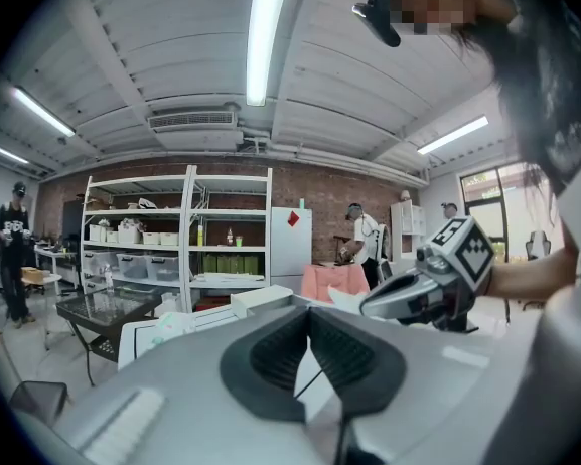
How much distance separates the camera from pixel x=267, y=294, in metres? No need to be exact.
It's about 0.67 m away.

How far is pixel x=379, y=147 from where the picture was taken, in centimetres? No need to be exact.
239 cm from the camera.

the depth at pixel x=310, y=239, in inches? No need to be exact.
It's roughly 77 in from the lens.

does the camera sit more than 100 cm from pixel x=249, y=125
yes

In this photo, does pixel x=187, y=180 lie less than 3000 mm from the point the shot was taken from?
yes

